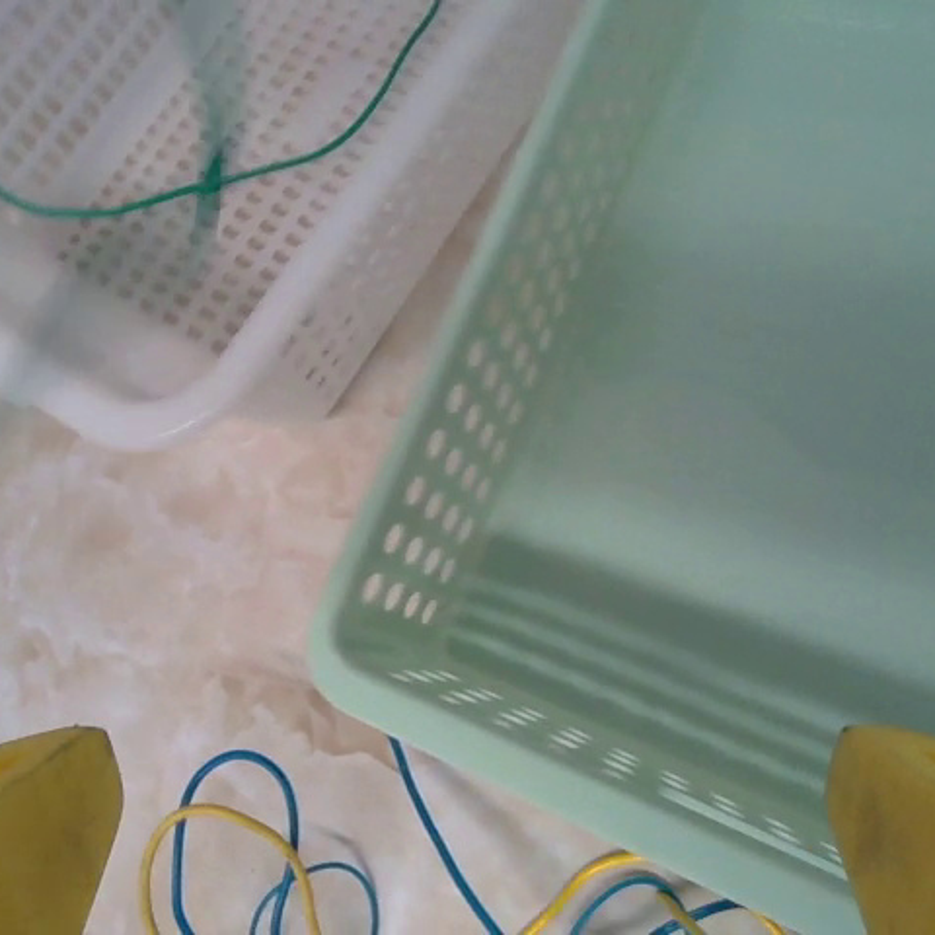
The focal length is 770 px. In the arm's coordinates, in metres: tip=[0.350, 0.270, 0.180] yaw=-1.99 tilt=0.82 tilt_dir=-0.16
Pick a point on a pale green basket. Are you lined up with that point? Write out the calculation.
Pale green basket: pixel (735, 487)
Spot straight below the gripper: (576, 754)
Gap right in the picture ≈ 0.048 m
Gap up in the picture ≈ 0.084 m
Picture right, in the arm's axes = (cos(yaw), sin(yaw)) = (cos(-1.99), sin(-1.99)) = (-0.407, -0.913)
Picture up, in the arm's axes = (-sin(yaw), cos(yaw)) = (0.913, -0.407)
Move = gap right * picture right + gap up * picture up = 0.048 * (-0.407, -0.913) + 0.084 * (0.913, -0.407) = (0.057, -0.078) m
Goal = tip + move = (0.350, 0.270) + (0.057, -0.078) = (0.407, 0.192) m
Length of the move = sqrt(0.057^2 + (-0.078)^2) = 0.097 m
Lined up (within 0.02 m)? 0.097 >= 0.02, so no
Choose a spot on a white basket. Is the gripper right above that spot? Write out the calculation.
White basket: pixel (69, 98)
Spot straight below the gripper: (576, 754)
Gap right in the picture ≈ -0.229 m
Gap up in the picture ≈ 0.288 m
Picture right, in the arm's axes = (cos(yaw), sin(yaw)) = (cos(-1.99), sin(-1.99)) = (-0.407, -0.913)
Picture up, in the arm's axes = (-sin(yaw), cos(yaw)) = (0.913, -0.407)
Move = gap right * picture right + gap up * picture up = -0.229 * (-0.407, -0.913) + 0.288 * (0.913, -0.407) = (0.356, 0.092) m
Goal = tip + move = (0.350, 0.270) + (0.356, 0.092) = (0.706, 0.362) m
Length of the move = sqrt(0.356^2 + 0.092^2) = 0.368 m
Lined up (within 0.02 m)? 0.368 >= 0.02, so no
